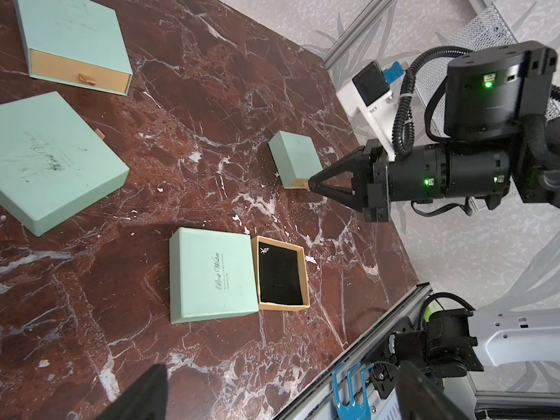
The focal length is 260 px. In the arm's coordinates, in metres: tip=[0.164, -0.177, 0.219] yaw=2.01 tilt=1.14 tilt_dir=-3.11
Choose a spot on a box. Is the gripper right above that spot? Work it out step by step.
Box: at (24, 147)
Spot straight below the gripper: (131, 385)
Error right in the image ≈ -0.133 m
Error up in the image ≈ 0.162 m
Image right, in the arm's axes = (cos(yaw), sin(yaw)) = (cos(2.01), sin(2.01)) = (-0.425, 0.905)
Image up, in the arm's axes = (-sin(yaw), cos(yaw)) = (-0.905, -0.425)
Move = error right × image right + error up × image up = -0.133 × (-0.425, 0.905) + 0.162 × (-0.905, -0.425) = (-0.090, -0.189) m
Goal = tip + move = (0.164, -0.177) + (-0.090, -0.189) = (0.074, -0.366) m
Length of the move = √((-0.090)² + (-0.189)²) = 0.209 m
Lined up (within 0.02 m)? 0.209 ≥ 0.02, so no
